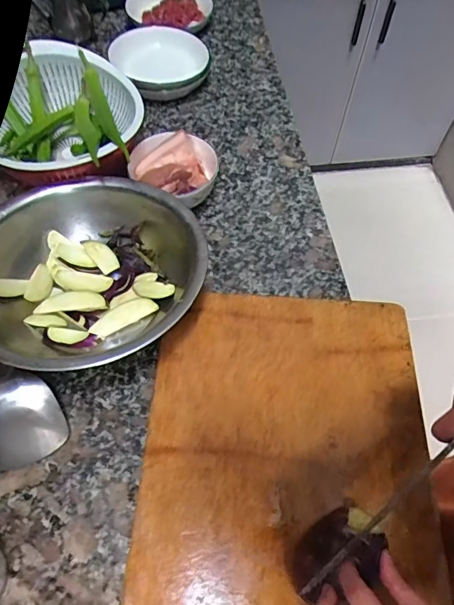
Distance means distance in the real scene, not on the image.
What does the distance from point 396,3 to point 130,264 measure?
124.3 centimetres

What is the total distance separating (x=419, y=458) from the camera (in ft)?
1.491

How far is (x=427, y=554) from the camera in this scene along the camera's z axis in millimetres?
409

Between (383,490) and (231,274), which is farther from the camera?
(231,274)

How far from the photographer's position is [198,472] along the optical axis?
1.458 ft

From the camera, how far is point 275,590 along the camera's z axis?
399 millimetres

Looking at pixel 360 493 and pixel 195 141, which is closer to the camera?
pixel 360 493

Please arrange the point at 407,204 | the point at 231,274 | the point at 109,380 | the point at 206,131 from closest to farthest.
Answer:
the point at 109,380, the point at 231,274, the point at 206,131, the point at 407,204

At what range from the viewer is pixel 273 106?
0.764 metres

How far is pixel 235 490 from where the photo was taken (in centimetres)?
43.9

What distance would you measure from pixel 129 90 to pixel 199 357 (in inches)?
16.43

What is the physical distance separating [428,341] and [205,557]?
1146 mm

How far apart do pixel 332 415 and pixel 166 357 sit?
19.5cm

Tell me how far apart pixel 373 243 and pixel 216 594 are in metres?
1.595

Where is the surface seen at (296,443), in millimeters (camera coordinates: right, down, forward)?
(74, 149, 464)

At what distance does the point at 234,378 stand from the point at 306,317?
0.119 m

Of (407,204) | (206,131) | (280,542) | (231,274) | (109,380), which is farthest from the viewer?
(407,204)

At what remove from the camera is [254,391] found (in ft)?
1.608

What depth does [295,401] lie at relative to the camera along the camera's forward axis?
484mm

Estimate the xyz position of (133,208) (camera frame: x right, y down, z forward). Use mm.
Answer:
(-121, -121, 569)

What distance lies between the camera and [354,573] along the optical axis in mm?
322

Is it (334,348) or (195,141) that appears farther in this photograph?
(195,141)

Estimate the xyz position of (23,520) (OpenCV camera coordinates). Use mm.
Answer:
(-202, 216, 437)
